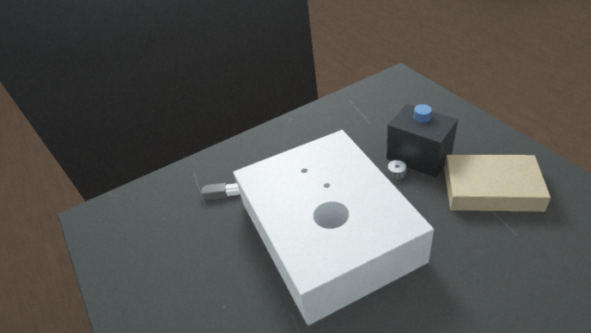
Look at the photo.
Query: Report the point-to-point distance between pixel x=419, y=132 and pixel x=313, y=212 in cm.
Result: about 16 cm
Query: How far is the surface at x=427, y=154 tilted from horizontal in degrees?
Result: about 90°
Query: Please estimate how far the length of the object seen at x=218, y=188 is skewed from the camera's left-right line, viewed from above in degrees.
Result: about 2°
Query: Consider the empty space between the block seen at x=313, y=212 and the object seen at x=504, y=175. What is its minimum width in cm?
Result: about 6 cm
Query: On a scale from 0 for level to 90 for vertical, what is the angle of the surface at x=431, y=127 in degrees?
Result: about 0°
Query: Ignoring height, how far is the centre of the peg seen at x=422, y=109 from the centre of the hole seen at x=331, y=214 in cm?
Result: about 18 cm
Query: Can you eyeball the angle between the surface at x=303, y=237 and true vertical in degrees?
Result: about 90°
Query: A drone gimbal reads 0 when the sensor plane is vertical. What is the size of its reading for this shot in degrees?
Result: about 42°
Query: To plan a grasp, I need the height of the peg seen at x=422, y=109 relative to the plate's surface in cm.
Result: about 1 cm
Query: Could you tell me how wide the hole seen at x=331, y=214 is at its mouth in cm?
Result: about 3 cm
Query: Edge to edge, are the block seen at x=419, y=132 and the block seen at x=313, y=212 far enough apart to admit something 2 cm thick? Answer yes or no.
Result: yes
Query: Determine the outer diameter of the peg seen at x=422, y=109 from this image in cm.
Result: about 2 cm
